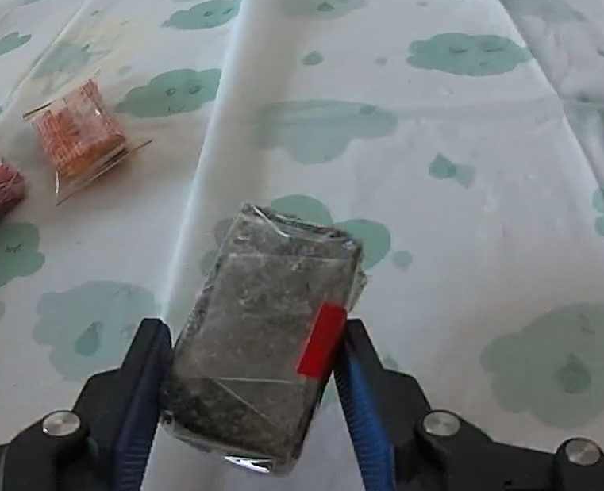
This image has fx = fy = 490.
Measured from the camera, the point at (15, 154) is 0.248 metres away.
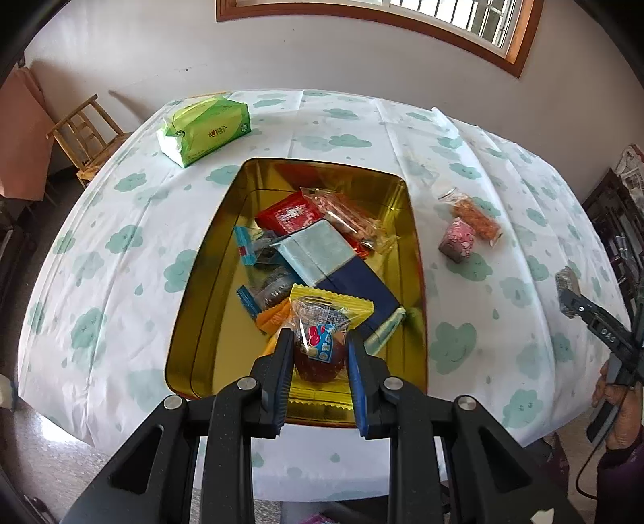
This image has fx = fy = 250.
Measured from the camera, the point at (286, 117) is 0.392 metres away.
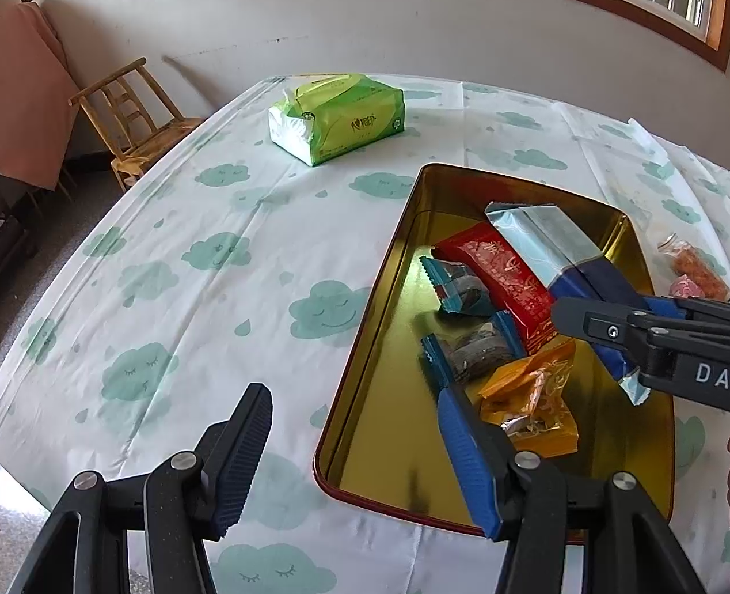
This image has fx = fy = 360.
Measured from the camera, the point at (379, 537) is 0.148 metres away.
